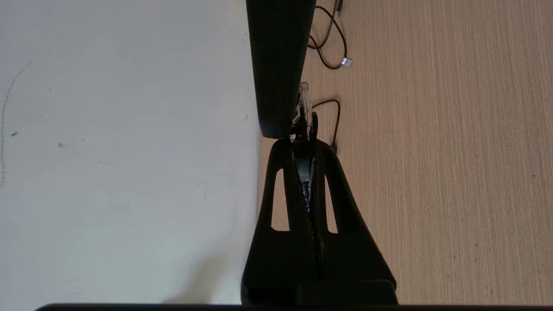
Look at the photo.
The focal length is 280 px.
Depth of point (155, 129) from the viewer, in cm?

I'd say 45.5 cm.

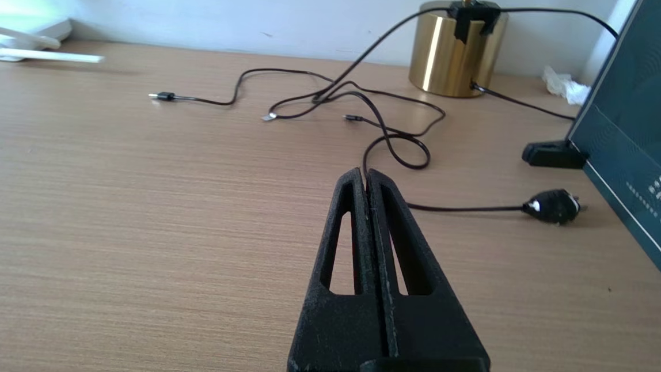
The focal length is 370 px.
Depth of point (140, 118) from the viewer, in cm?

I'd say 43.5 cm.

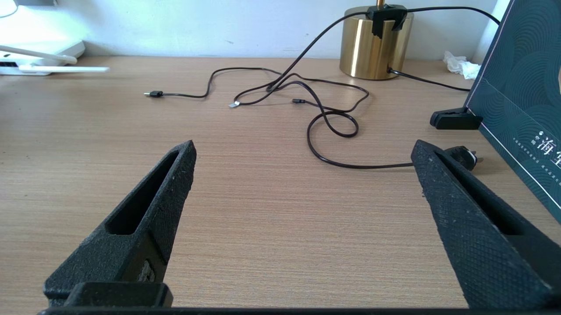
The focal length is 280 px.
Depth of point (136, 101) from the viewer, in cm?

I'd say 46.2 cm.

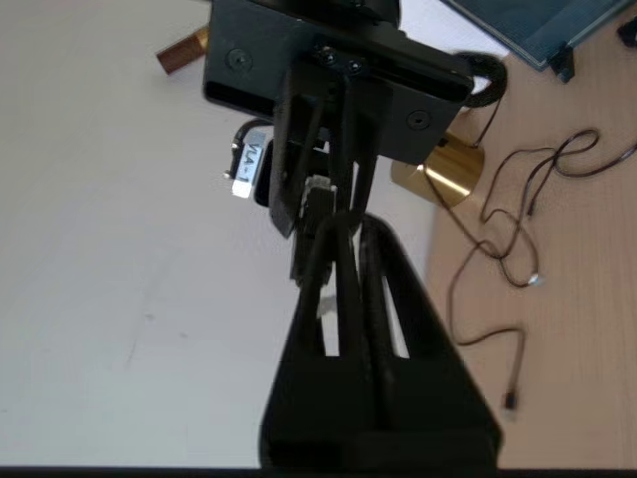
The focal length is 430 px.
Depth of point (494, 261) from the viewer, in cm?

I'd say 57.0 cm.

